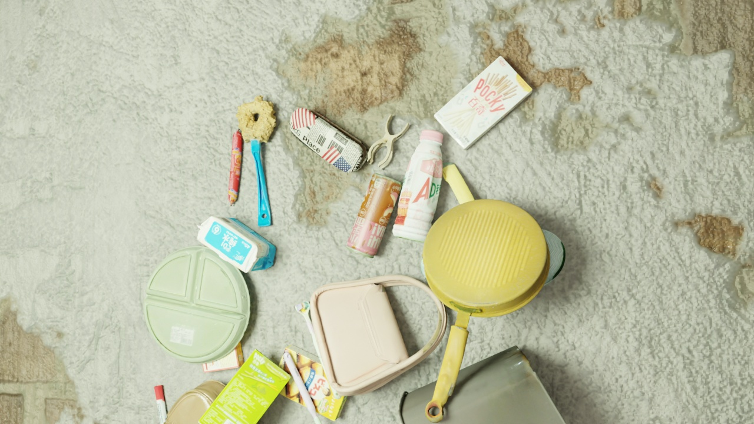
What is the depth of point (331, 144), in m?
0.96
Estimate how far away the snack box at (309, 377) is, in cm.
101.0
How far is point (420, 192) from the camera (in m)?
0.93
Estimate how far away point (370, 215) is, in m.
0.95
